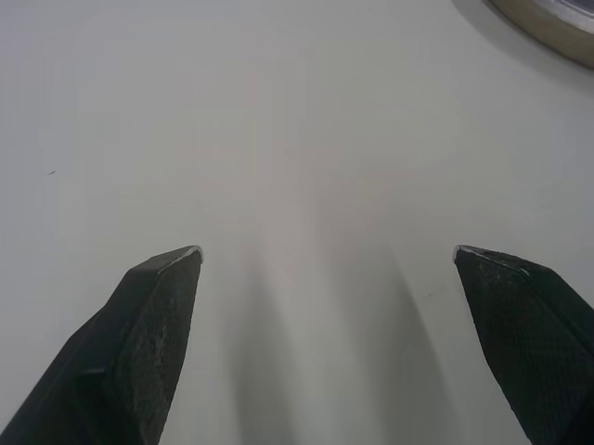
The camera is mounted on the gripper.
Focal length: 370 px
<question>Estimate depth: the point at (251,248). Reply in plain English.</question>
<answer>The point at (251,248) is at a depth of 142 millimeters.</answer>
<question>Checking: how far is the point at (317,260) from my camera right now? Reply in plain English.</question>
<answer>The point at (317,260) sits 136 millimeters from the camera.</answer>
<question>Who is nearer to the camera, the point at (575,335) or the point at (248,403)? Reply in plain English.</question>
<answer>Between the point at (575,335) and the point at (248,403), the one more in the foreground is the point at (575,335).</answer>
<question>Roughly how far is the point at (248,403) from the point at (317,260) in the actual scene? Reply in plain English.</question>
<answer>The 3D distance between the point at (248,403) and the point at (317,260) comes to 54 millimeters.</answer>
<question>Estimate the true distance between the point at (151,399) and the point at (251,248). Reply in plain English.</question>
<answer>The point at (251,248) lies at a distance from the point at (151,399) of about 80 millimeters.</answer>
